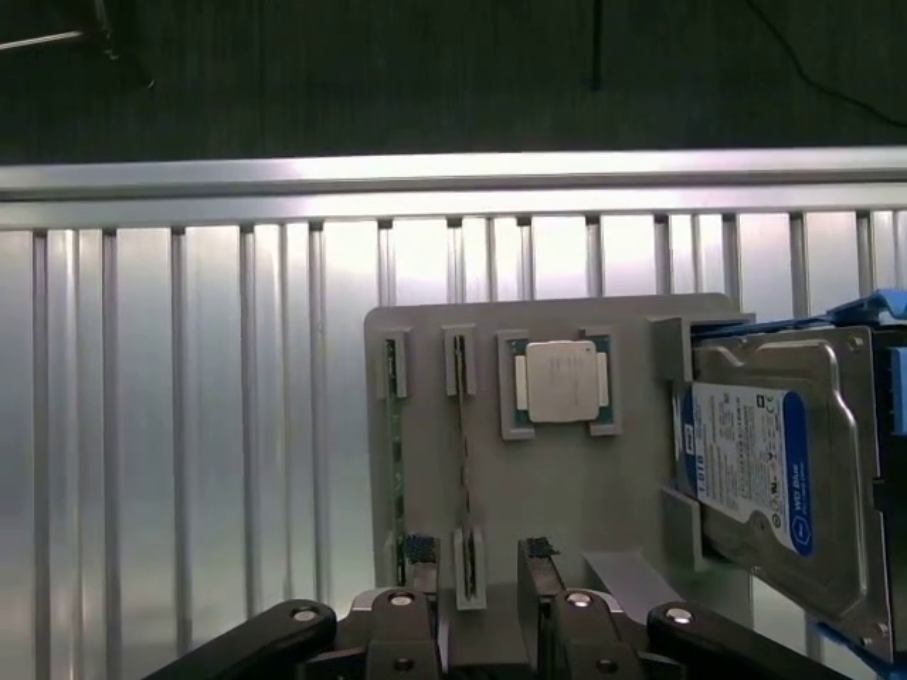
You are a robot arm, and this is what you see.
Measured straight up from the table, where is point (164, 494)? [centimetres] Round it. 0
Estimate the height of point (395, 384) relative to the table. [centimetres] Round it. 3
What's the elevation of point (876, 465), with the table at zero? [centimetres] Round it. 16
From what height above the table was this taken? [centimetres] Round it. 32
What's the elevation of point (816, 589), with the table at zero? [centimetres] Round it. 13
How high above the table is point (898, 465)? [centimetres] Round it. 16
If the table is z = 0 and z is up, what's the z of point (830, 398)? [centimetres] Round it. 14
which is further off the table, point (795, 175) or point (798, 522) point (798, 522)
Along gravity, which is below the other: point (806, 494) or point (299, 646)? point (806, 494)
